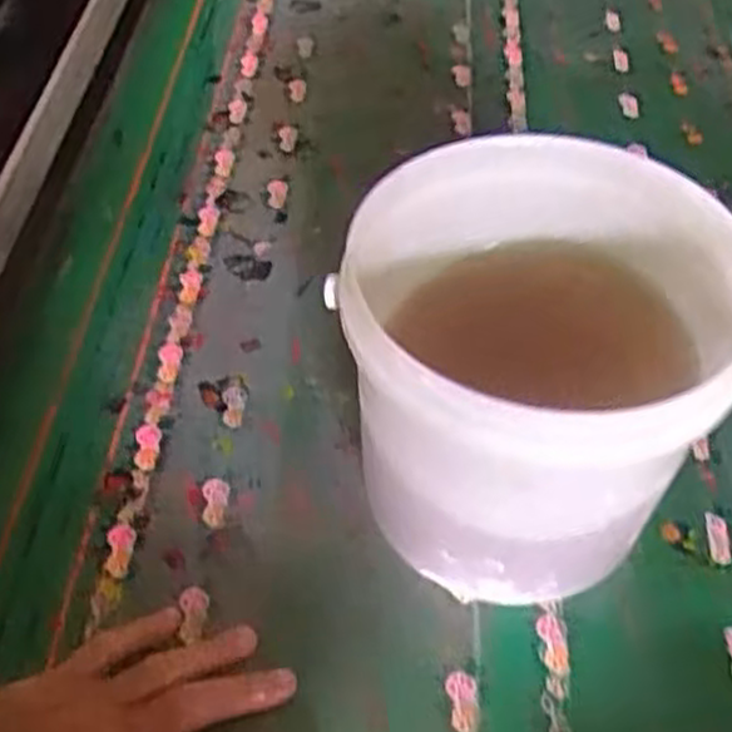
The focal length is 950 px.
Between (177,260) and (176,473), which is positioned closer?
(176,473)

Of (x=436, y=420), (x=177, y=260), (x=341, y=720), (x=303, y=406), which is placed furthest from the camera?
(x=177, y=260)

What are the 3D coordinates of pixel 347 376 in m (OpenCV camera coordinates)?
(-0.013, 0.008, 0.656)

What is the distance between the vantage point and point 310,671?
50.4cm

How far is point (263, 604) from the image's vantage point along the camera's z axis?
532 mm

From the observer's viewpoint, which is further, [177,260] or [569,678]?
[177,260]

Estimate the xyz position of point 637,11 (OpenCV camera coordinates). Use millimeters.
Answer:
(306, -399, 1090)

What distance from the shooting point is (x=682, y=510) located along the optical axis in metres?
0.584

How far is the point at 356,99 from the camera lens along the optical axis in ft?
2.990

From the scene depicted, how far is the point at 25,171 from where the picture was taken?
82.8 centimetres

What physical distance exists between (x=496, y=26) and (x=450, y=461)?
69.5cm

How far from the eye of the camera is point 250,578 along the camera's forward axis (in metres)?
0.547

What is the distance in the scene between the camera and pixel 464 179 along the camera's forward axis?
52.6 centimetres

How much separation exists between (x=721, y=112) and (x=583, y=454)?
0.612 meters

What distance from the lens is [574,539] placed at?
1.595 feet

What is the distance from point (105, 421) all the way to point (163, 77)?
458 mm

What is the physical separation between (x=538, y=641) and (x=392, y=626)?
0.268 feet

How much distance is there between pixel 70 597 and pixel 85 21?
25.78 inches

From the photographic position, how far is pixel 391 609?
539mm

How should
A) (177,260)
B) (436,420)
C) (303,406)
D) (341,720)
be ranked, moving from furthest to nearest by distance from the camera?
(177,260) → (303,406) → (341,720) → (436,420)

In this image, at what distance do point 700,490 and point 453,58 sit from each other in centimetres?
52.8

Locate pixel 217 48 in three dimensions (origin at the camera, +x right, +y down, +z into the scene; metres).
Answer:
(-0.152, -0.323, 0.971)

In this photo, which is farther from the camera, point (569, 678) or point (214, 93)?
point (214, 93)
